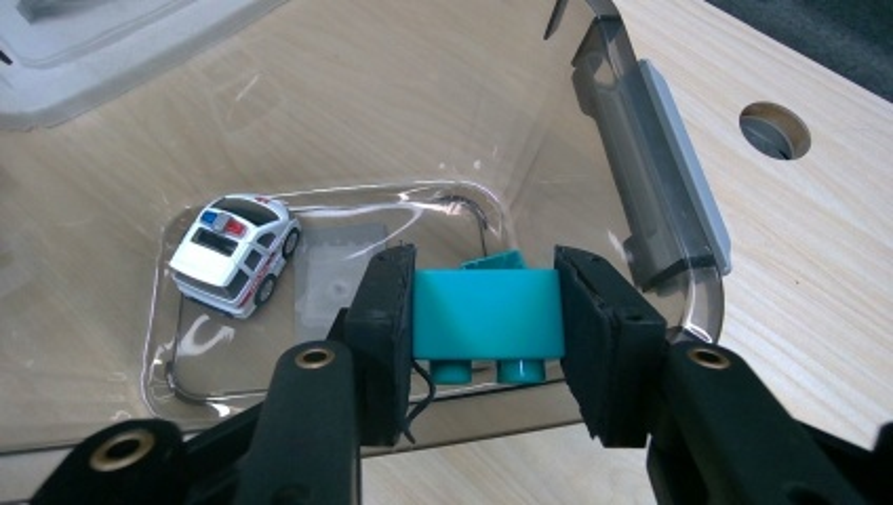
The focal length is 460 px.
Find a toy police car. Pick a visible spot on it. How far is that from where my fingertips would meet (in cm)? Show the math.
Where the fingertips would meet: at (481, 278), depth ≈ 11.2 cm
Toy police car: at (236, 247), depth ≈ 21.0 cm
Forward = object depth − fingertip depth = 21.0 − 11.2 = 9.8 cm
Right of the fingertips ≈ -10.5 cm
Down from the fingertips ≈ -0.9 cm
Distance = √(forward² + right² + down²) = √(9.8² + (-10.5)² + (-0.9)²) = 14.4 cm
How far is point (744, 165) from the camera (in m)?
0.303
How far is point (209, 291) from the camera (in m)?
0.211
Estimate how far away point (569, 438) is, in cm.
22.8
